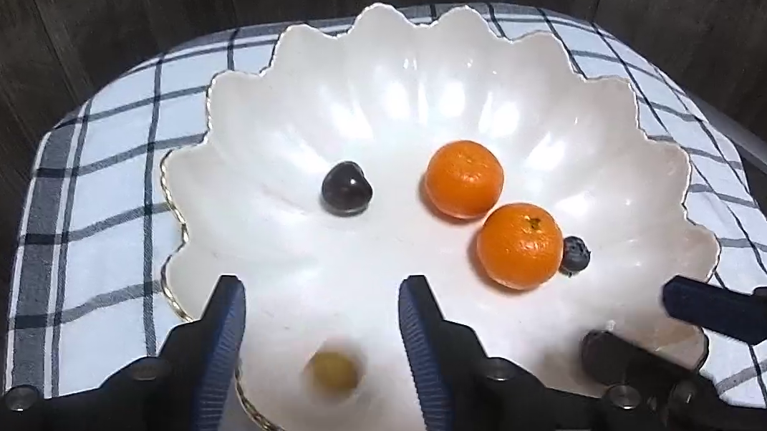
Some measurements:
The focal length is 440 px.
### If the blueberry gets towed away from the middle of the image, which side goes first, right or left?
right

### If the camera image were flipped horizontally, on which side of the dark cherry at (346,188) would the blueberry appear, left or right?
left

